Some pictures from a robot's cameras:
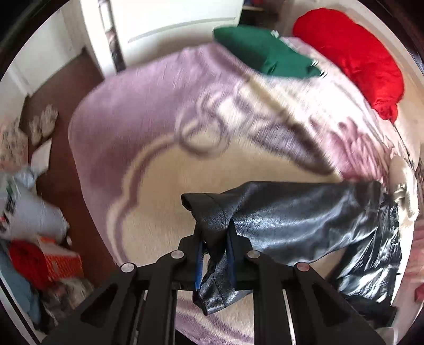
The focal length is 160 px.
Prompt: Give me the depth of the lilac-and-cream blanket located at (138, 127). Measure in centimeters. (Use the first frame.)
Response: around 27.5 cm

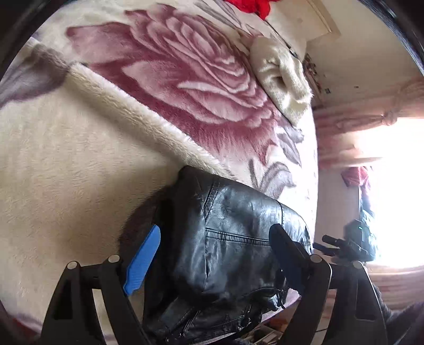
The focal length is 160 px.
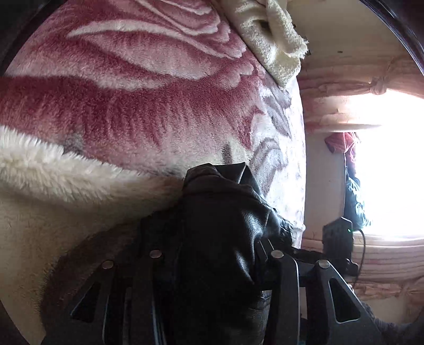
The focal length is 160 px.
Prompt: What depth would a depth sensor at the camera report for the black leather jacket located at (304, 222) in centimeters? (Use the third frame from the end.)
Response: around 17.4 cm

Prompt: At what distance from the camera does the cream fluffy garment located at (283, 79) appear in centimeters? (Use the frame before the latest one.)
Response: around 37.1 cm

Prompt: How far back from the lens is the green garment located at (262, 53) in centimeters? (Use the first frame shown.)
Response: around 34.8 cm

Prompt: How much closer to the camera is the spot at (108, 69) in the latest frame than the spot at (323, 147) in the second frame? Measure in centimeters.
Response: 123.7 cm

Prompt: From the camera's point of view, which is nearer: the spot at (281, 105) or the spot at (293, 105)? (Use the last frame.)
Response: the spot at (281, 105)

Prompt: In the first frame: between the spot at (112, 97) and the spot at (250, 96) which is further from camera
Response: the spot at (250, 96)

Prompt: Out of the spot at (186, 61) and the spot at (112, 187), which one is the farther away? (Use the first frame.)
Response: the spot at (186, 61)

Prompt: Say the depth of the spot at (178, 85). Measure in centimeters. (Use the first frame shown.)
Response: around 33.3 cm

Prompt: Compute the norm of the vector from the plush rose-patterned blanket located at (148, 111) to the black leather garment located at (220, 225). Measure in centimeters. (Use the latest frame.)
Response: around 10.2 cm

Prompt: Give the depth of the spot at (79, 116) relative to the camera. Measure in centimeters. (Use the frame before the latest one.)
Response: around 12.7 cm

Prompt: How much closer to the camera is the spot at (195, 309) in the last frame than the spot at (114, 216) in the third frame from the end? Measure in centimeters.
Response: 15.6 cm

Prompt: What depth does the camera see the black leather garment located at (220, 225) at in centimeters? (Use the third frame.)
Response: around 8.8 cm

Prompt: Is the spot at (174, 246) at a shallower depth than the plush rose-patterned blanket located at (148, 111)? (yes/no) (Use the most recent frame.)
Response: yes

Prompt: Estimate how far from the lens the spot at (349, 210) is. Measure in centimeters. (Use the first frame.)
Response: around 21.1 cm

